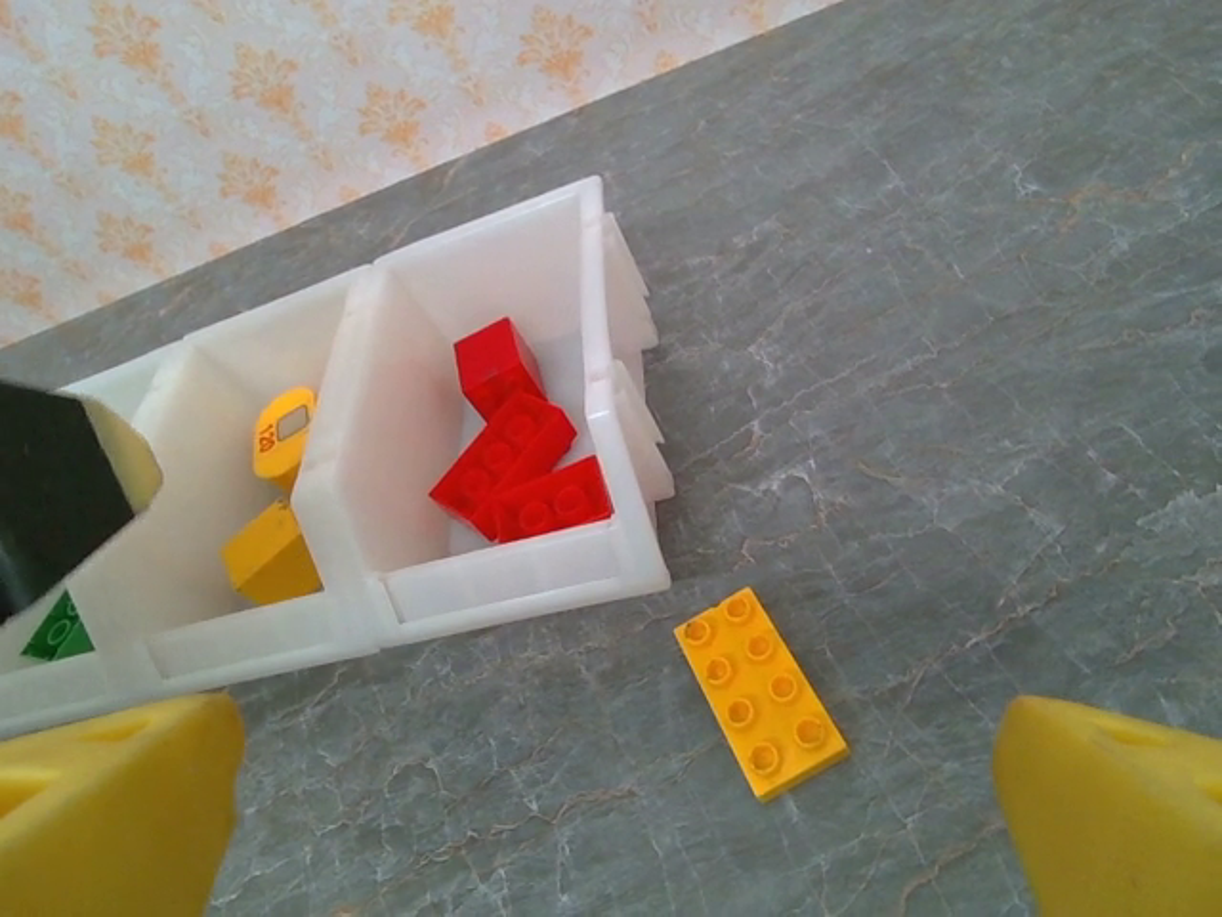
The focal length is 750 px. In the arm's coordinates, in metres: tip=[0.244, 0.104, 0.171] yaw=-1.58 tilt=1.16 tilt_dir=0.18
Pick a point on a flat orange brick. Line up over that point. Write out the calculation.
Flat orange brick: at (764, 694)
Going straight down, the gripper lands at: (849, 901)
Gap right in the picture ~ -0.016 m
Gap up in the picture ~ 0.058 m
Picture right, in the arm's axes = (cos(yaw), sin(yaw)) = (cos(-1.58), sin(-1.58)) = (-0.009, -1.000)
Picture up, in the arm's axes = (-sin(yaw), cos(yaw)) = (1.000, -0.009)
Move = gap right * picture right + gap up * picture up = -0.016 * (-0.009, -1.000) + 0.058 * (1.000, -0.009) = (0.058, 0.015) m
Goal = tip + move = (0.244, 0.104) + (0.058, 0.015) = (0.302, 0.119) m
Distance to move = sqrt(0.058**2 + 0.015**2) = 0.060 m
Lined up already (within 0.02 m)? 0.060 >= 0.02, so no
